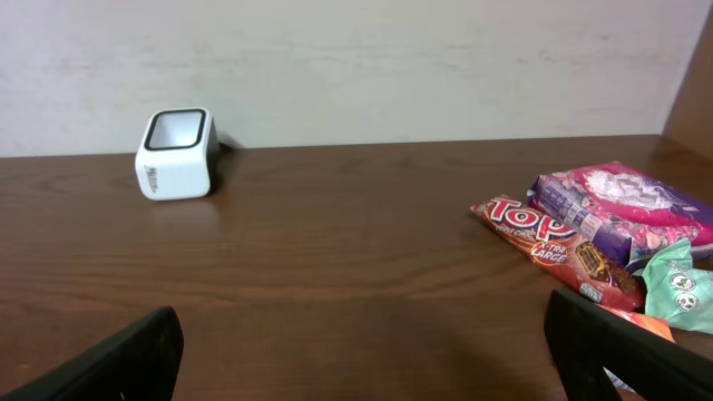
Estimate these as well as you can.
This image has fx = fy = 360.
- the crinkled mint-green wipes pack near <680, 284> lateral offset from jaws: Right: 10 inches.
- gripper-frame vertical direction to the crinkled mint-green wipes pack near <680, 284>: Down.
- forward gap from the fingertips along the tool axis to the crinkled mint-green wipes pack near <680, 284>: 6 inches.
